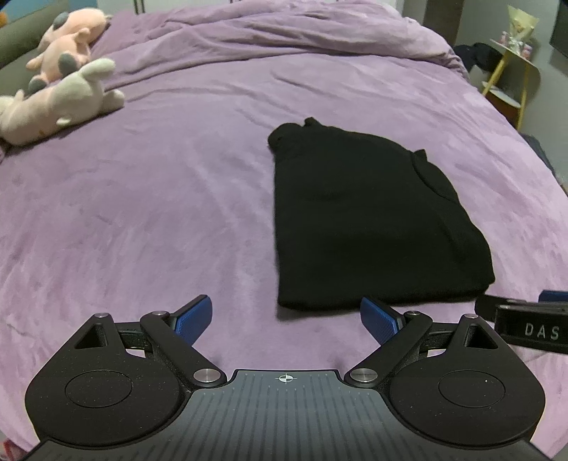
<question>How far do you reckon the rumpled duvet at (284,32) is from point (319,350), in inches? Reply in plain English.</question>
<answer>The real-world distance between the rumpled duvet at (284,32) and point (319,350) is approximately 33.8 inches.</answer>
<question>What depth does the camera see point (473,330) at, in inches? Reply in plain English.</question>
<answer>The distance between the lens and point (473,330) is 2.8 inches.</answer>
